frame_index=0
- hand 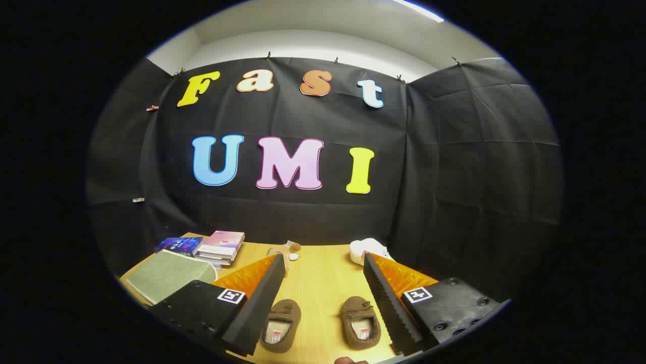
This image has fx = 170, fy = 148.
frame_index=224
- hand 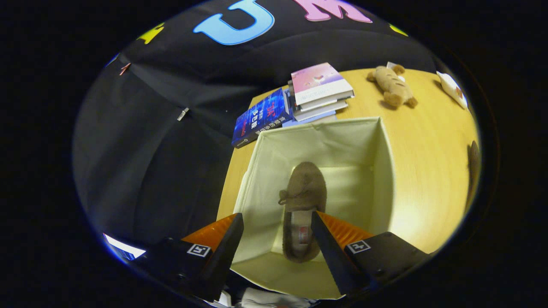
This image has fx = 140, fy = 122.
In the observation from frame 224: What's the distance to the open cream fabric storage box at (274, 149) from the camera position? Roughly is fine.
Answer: approximately 27 cm
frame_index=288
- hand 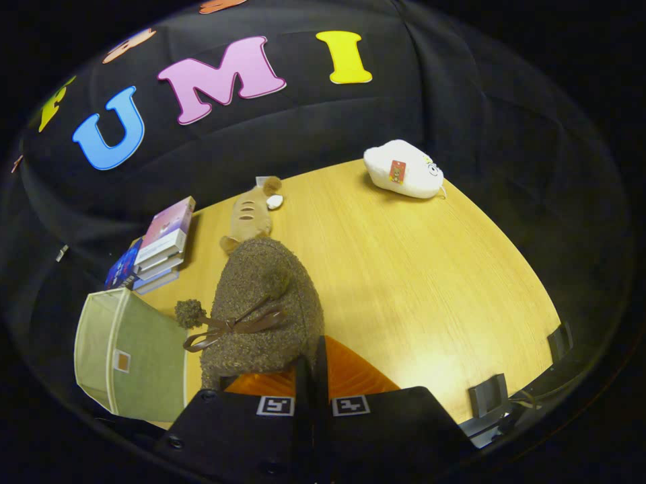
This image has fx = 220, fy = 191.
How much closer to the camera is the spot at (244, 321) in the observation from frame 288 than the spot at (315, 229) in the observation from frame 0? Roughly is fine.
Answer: 83 cm
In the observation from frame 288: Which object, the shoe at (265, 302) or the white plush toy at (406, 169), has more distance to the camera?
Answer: the white plush toy
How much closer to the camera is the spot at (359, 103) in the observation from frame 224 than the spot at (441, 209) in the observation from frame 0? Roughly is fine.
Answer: 45 cm
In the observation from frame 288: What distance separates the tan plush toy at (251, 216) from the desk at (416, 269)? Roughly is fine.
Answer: approximately 36 cm
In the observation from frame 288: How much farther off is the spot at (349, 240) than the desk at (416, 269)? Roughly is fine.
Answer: approximately 9 cm
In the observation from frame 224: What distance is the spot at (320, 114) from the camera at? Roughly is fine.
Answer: approximately 36 cm
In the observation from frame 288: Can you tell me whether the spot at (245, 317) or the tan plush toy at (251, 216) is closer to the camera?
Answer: the spot at (245, 317)
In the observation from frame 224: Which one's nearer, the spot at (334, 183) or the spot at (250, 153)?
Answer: the spot at (334, 183)
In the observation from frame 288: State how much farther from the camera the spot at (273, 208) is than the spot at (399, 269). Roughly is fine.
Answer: approximately 23 cm
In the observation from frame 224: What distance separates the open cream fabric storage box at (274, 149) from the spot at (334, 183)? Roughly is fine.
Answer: approximately 15 cm
